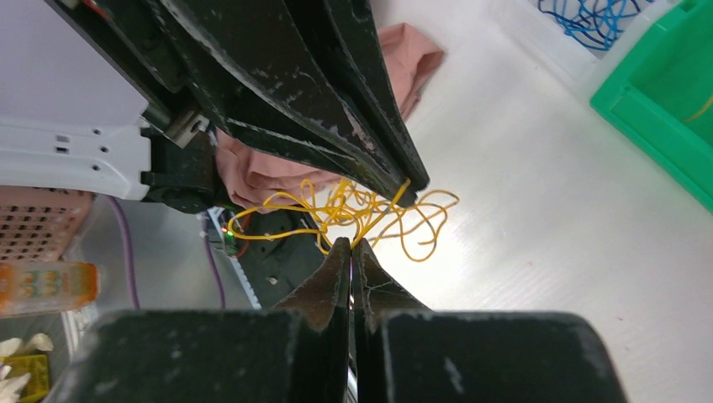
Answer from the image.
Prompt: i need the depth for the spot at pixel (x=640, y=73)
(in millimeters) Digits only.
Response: 240

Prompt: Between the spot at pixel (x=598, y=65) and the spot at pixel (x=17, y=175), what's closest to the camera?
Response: spot at pixel (x=598, y=65)

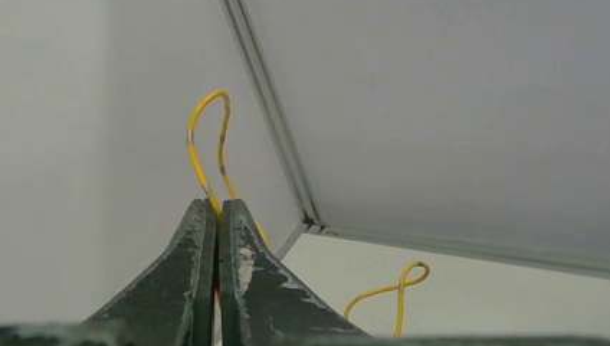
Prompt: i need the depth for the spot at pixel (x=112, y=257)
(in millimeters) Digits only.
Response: 876

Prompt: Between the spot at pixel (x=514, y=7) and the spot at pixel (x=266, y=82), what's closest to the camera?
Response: spot at pixel (x=514, y=7)

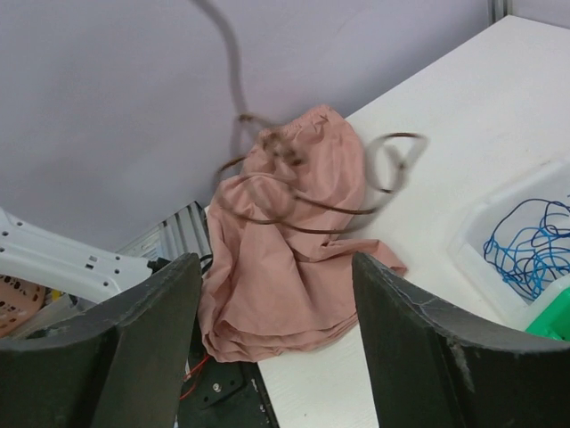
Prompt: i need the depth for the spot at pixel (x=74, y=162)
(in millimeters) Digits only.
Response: 655

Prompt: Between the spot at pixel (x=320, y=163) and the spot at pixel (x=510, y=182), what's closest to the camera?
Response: spot at pixel (x=510, y=182)

